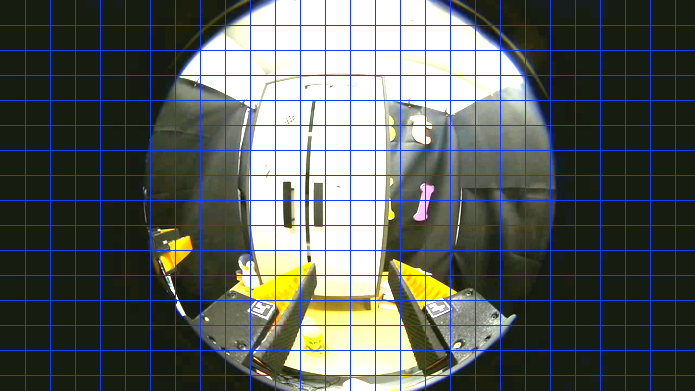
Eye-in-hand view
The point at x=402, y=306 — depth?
9.1 cm

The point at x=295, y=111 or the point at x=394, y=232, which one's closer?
the point at x=295, y=111

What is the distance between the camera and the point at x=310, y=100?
45.2 cm

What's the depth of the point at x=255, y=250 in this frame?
53.4 cm

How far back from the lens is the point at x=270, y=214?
51.2 cm

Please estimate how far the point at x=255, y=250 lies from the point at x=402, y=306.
60.0 cm

